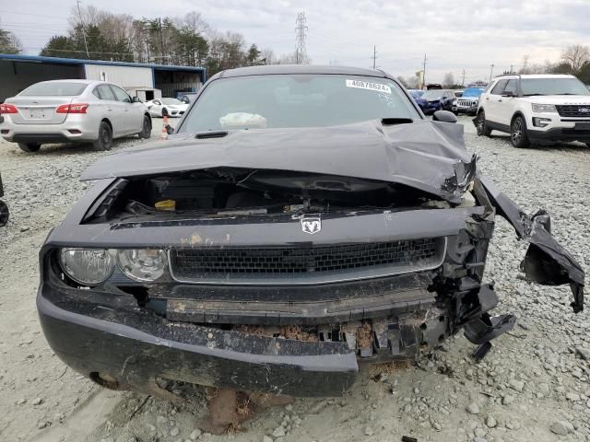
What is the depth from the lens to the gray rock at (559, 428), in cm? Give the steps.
Edges: (550, 428), (568, 428)
Real size parallel to the image plane ≈ 8.5 cm
Size in the image = 568 − 550 = 18 px
Focal length ≈ 450 px
Depth = focal length × real size / size in the image = 450 × 8.5 / 18 = 212.5 cm
